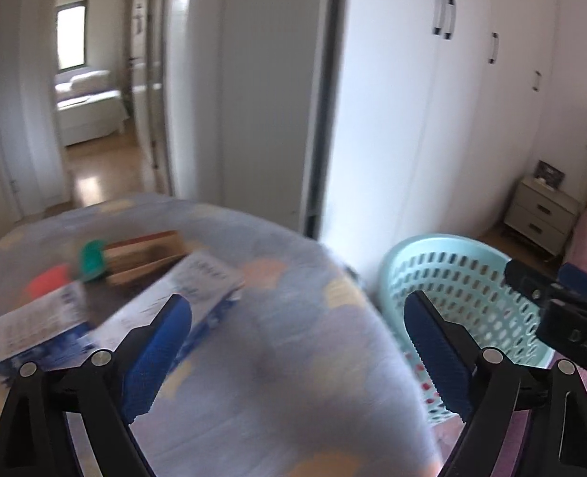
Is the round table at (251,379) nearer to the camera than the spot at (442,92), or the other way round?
The round table at (251,379)
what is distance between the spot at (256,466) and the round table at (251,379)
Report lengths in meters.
Around 0.072 meters
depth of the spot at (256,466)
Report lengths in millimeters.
Around 153 millimeters
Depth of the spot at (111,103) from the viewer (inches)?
Around 105.4 inches
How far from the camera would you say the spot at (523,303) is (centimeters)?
Around 34.3 centimeters
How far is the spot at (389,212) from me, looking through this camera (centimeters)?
Around 78.9 centimeters
